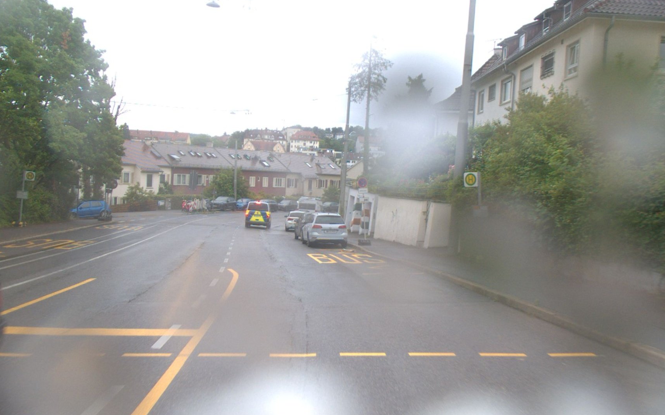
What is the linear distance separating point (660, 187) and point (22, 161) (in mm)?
32386

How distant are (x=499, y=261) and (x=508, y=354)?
11.4m

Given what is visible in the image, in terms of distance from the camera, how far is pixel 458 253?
68.6 feet

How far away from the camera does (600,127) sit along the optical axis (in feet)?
51.1

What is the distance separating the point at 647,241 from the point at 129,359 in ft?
29.3

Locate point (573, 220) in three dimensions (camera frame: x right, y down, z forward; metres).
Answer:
(5.22, 0.27, 13.49)

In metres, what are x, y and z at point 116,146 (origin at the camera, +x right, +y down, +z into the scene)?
(-13.12, -3.51, 38.67)

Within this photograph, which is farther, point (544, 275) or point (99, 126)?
point (99, 126)

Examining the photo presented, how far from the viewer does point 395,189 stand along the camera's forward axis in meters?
34.5

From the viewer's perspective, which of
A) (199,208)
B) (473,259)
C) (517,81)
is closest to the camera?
(473,259)

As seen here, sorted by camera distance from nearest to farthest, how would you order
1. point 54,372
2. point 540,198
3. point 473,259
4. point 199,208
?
1. point 54,372
2. point 540,198
3. point 473,259
4. point 199,208

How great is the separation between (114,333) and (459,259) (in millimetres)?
12753

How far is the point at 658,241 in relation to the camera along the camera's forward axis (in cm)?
1095

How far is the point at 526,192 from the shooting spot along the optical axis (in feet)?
51.4

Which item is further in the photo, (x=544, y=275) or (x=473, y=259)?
(x=473, y=259)

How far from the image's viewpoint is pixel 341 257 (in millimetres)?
21456

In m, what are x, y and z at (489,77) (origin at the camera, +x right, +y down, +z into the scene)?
(10.06, -7.93, 40.12)

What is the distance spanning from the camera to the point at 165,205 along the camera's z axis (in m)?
66.3

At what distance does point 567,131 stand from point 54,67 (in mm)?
21239

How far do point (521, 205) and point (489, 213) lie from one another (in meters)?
2.33

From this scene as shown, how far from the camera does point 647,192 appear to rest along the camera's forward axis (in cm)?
1106

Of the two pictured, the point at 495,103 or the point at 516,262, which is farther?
the point at 495,103

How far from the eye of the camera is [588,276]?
43.5 ft
